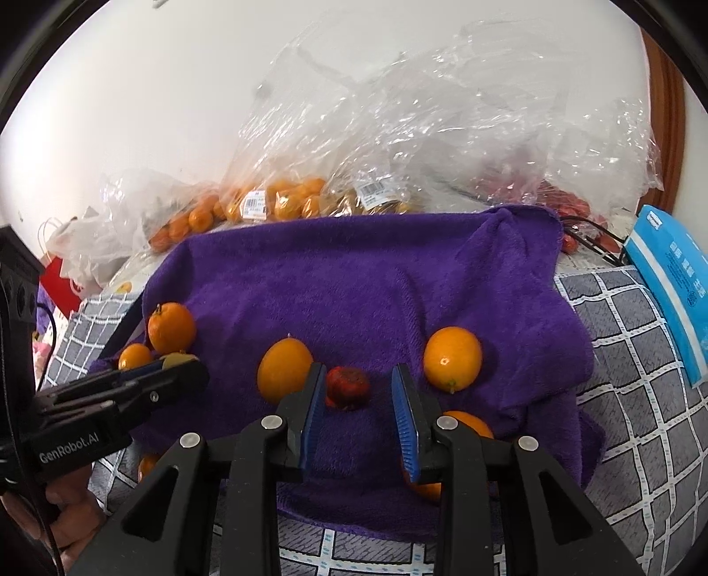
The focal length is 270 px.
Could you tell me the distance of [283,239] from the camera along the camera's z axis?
24.1cm

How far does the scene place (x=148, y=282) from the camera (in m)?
0.213

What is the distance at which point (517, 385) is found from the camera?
0.117 metres

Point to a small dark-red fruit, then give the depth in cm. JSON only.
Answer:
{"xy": [348, 387], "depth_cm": 12.9}

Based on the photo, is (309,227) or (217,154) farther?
(217,154)

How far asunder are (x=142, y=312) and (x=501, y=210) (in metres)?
0.326

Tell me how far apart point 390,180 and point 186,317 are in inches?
8.75

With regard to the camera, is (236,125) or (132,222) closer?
(132,222)

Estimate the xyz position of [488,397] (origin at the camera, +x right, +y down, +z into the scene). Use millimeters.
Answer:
(68, 50, 127)

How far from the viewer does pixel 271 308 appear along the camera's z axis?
0.206 meters

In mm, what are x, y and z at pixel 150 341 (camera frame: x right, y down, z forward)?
(-179, 33, 182)

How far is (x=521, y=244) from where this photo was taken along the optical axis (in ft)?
0.545

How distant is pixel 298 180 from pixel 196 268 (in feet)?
0.525

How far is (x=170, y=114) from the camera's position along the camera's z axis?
0.307m

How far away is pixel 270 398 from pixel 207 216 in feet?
1.122

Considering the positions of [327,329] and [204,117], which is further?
[204,117]

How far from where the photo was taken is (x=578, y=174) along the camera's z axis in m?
0.217

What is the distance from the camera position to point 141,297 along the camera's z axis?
20.5cm
